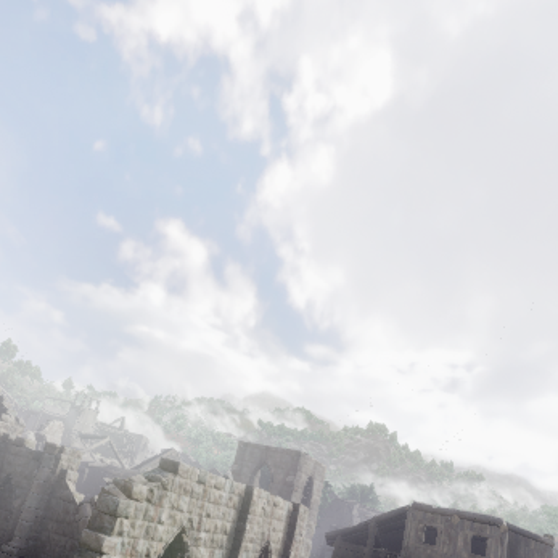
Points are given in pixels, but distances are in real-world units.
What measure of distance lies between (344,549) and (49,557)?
61.4ft

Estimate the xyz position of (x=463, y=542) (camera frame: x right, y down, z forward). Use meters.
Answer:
(9.45, 13.64, 25.14)

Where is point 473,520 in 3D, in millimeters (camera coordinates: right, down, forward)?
(10003, 12595, 25572)

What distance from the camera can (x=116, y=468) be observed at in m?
45.1

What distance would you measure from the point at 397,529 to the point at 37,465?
76.4 ft

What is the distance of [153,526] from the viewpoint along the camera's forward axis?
13240 millimetres

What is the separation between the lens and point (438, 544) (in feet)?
83.4

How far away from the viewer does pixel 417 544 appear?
25.7 metres

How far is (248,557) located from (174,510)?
207 inches

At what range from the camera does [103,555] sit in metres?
11.5

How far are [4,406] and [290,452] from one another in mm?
21844

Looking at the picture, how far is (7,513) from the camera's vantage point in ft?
72.8

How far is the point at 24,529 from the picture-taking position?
20466 millimetres

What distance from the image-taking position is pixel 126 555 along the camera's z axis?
1219cm

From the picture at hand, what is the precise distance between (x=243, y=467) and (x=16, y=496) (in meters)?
22.2

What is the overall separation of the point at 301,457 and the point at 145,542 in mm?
28682

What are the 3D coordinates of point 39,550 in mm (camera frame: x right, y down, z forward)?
(-10613, 12050, 20223)

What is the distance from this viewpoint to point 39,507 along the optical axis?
21097mm
